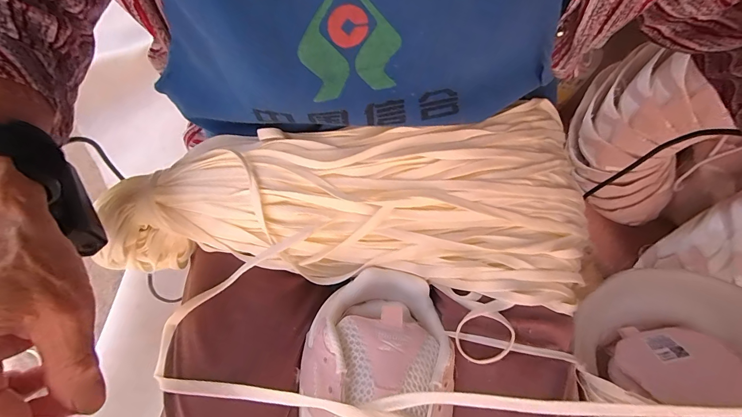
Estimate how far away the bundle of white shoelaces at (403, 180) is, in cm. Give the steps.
Endpoints: (100, 198), (585, 248)
Real span ≈ 40.0 cm
Apparent span = √((585 - 100)² + (248 - 198)²) = 488 px
Focal length ≈ 340 px
Depth = focal length · real span / apparent span = 340 · 40.0 / 488 = 27.9 cm
